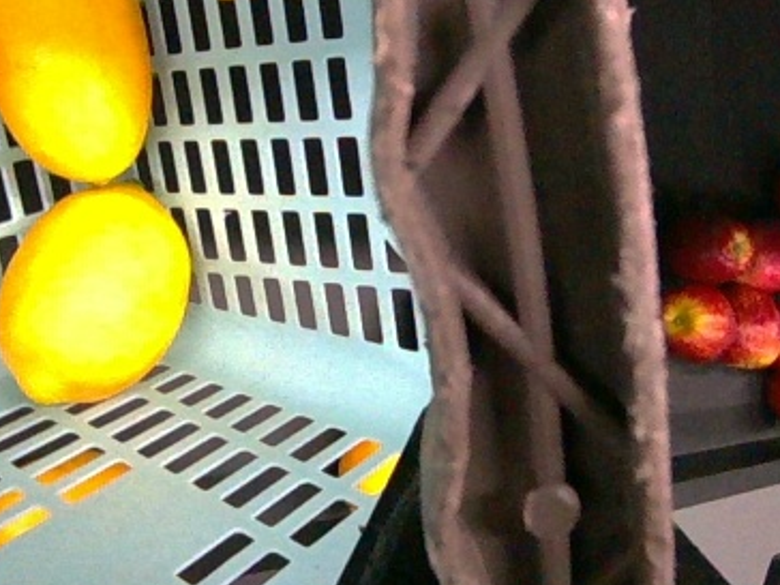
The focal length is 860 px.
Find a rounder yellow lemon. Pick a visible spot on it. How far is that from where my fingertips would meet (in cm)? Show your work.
Where the fingertips would meet: pixel (499, 402), depth: about 10.2 cm
Rounder yellow lemon: pixel (93, 288), depth: about 28.0 cm
Forward = object depth - fingertip depth = 28.0 - 10.2 = 17.8 cm
Right of the fingertips: about -11.5 cm
Down from the fingertips: about -0.5 cm
Distance = sqrt(forward^2 + right^2 + down^2) = sqrt(17.8^2 + (-11.5)^2 + (-0.5)^2) = 21.2 cm
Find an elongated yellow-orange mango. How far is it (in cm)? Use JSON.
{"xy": [52, 1], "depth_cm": 25.6}
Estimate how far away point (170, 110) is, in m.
0.304
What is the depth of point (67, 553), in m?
0.233
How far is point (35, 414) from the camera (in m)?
0.297
